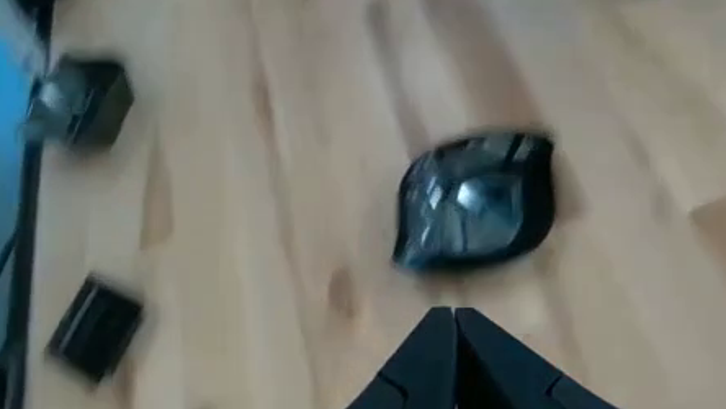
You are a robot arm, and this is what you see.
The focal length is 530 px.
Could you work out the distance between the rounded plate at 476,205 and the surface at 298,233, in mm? ~128 millimeters
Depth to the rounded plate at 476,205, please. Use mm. ~281 millimeters
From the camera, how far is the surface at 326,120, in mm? ~387 millimeters
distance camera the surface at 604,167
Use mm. ~292 millimeters
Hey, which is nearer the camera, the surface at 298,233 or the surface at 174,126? the surface at 298,233
